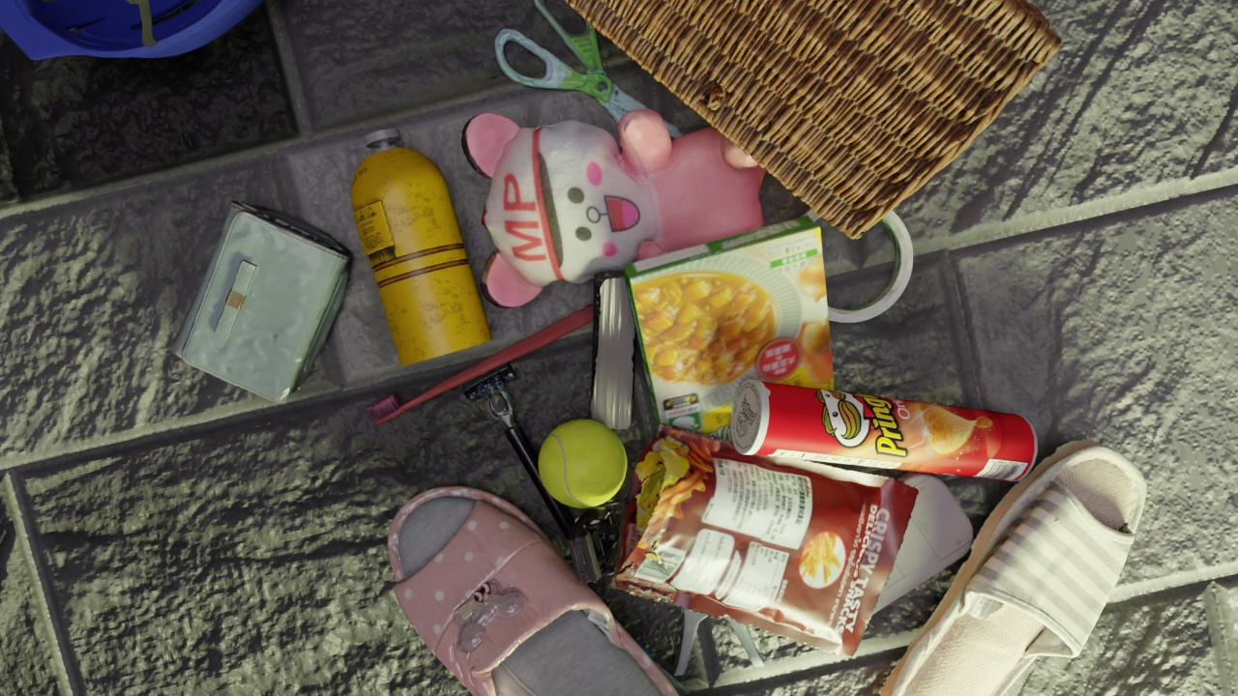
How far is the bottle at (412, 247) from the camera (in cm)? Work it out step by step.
Opposite edges: (380, 129), (447, 354)
True size across the line of sight ≈ 17.0 cm
Apparent size = √((447 − 380)² + (354 − 129)²) = 235 px
Focal length ≈ 890 px
Distance = focal length × true size / apparent size = 890 × 17.0 / 235 = 64.4 cm
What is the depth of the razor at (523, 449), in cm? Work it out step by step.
Opposite edges: (466, 384), (571, 533)
True size across the line of sight ≈ 13.9 cm
Apparent size = √((571 − 466)² + (533 − 384)²) = 182 px
Distance = focal length × true size / apparent size = 890 × 13.9 / 182 = 68.0 cm
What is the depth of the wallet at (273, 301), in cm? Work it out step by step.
Opposite edges: (301, 221), (233, 386)
True size across the line of sight ≈ 13.2 cm
Apparent size = √((301 − 233)² + (386 − 221)²) = 178 px
Distance = focal length × true size / apparent size = 890 × 13.2 / 178 = 66.0 cm
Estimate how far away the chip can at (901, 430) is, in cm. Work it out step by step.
Opposite edges: (731, 414), (1036, 455)
True size across the line of sight ≈ 21.7 cm
Apparent size = √((1036 − 731)² + (455 − 414)²) = 308 px
Distance = focal length × true size / apparent size = 890 × 21.7 / 308 = 62.7 cm
